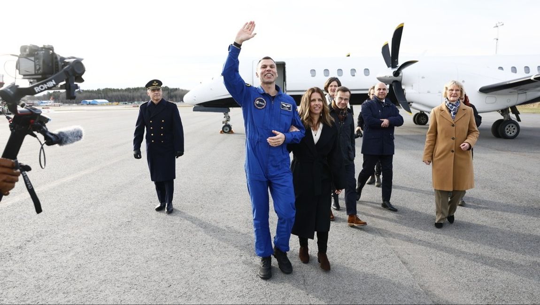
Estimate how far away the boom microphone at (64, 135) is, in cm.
227.7
